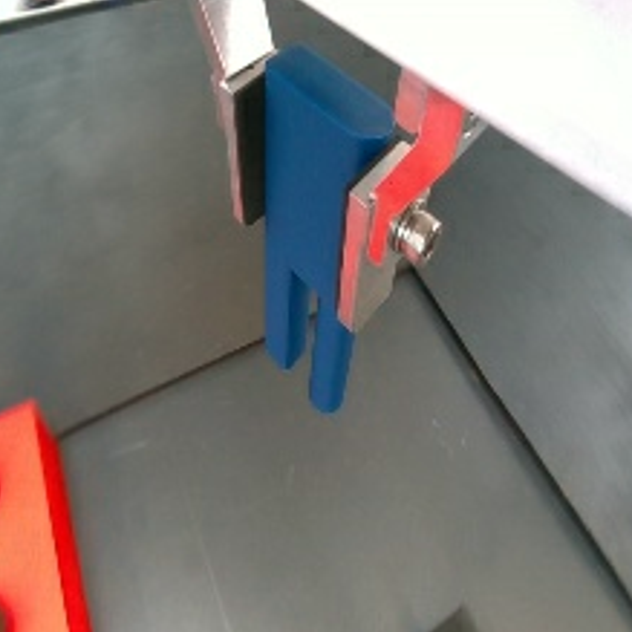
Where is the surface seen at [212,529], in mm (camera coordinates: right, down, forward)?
(-73, 113, 310)

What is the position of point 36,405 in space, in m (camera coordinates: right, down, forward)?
(-0.204, 0.049, 0.311)

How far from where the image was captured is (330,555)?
311mm

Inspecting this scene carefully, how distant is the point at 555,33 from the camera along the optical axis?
6.4cm

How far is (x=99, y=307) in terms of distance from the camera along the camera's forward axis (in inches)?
12.73

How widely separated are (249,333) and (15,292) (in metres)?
0.173

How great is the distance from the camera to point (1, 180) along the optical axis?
0.289 m

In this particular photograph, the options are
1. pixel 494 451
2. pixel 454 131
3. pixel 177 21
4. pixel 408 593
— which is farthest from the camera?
pixel 494 451

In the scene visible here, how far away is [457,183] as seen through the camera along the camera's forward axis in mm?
425

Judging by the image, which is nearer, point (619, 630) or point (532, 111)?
point (532, 111)

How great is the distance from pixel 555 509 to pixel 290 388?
214 millimetres

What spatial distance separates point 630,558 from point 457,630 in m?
0.140

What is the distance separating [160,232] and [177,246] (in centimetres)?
1.5

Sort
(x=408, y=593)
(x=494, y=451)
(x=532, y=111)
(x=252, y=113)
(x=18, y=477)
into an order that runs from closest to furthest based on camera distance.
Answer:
(x=532, y=111), (x=252, y=113), (x=18, y=477), (x=408, y=593), (x=494, y=451)

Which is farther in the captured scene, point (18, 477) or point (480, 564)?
point (480, 564)

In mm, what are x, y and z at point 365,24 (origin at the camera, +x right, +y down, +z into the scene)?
(9, -39, 82)

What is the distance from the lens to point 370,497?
33.4 centimetres

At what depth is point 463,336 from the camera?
40.0 centimetres

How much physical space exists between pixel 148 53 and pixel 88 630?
0.295 m

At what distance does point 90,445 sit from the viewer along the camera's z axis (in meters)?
0.327

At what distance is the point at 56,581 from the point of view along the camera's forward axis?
0.237 m

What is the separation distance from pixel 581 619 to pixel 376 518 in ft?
0.475

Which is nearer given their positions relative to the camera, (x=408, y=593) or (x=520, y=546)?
(x=408, y=593)
